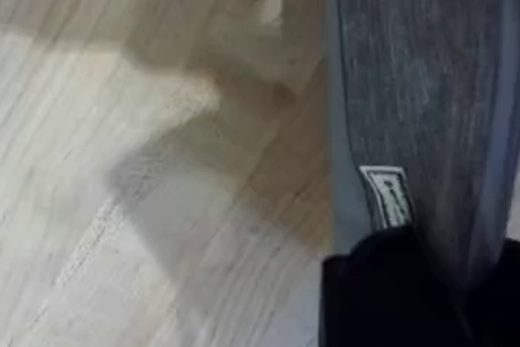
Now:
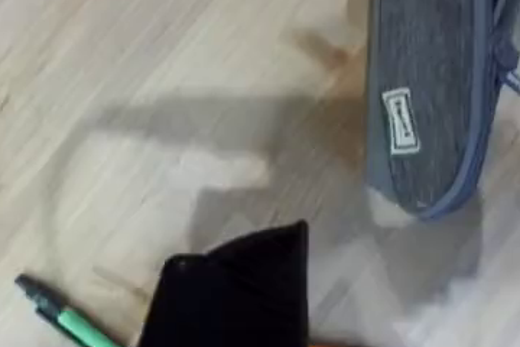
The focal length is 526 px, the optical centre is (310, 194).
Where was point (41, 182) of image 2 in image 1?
out of view
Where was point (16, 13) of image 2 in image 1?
out of view
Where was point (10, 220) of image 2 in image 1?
out of view
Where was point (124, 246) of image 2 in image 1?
out of view
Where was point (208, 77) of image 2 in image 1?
[79, 151]
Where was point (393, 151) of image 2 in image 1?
hidden
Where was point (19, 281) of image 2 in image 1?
out of view
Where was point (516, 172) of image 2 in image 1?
out of view
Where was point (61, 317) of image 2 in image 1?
out of view
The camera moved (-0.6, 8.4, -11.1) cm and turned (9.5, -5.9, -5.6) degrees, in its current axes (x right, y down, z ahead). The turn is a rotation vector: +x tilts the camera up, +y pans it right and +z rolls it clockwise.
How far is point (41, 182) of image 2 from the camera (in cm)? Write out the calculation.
Match in image 1: out of view, so can't triangulate
Estimated depth ≈ 31.7 cm
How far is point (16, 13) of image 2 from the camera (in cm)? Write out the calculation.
Match in image 1: out of view, so can't triangulate
Estimated depth ≈ 31.2 cm
